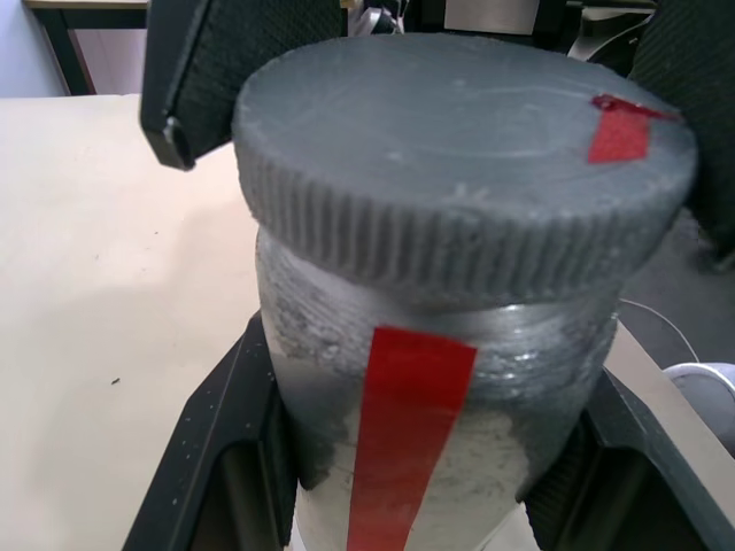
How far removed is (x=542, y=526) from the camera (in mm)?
68

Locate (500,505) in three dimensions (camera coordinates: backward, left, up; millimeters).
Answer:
(-65, -19, -33)

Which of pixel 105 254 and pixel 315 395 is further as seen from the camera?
pixel 105 254

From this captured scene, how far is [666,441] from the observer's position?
0.198 ft

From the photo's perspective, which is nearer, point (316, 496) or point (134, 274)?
point (316, 496)

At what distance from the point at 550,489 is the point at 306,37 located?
0.249 ft

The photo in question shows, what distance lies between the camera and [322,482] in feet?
0.21

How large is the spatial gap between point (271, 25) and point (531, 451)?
6.6cm

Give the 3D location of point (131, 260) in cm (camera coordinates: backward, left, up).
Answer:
(-30.1, 15.8, 1.1)

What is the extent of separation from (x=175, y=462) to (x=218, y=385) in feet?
0.04

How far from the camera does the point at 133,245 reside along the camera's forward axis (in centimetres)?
31.3

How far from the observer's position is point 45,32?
35.33 inches

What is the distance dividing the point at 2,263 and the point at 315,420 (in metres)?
0.34

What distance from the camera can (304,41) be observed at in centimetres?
6.5

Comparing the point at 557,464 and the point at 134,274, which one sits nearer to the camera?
the point at 557,464

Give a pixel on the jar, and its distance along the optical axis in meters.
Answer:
(425, 460), 0.056 meters

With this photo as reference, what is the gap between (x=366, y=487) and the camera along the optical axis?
0.06 meters

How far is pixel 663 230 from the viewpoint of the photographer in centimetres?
5.1
